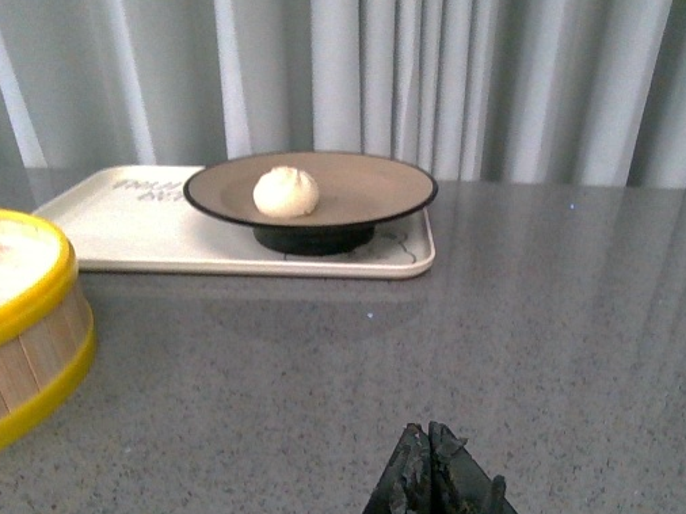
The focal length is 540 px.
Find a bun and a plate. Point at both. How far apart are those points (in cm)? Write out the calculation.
Bun: at (285, 191), depth ≈ 47.7 cm
Plate: at (369, 186), depth ≈ 56.1 cm
Difference in the image plane ≈ 7.8 cm
Depth difference = 56.1 − 47.7 = 8.4 cm
Straight-line distance = √(difference in the image plane² + depth difference²) = √(7.8² + 8.4²) = 11.5 cm
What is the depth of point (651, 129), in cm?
67.5
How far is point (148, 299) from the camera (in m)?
0.408
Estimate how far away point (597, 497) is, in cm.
24.8
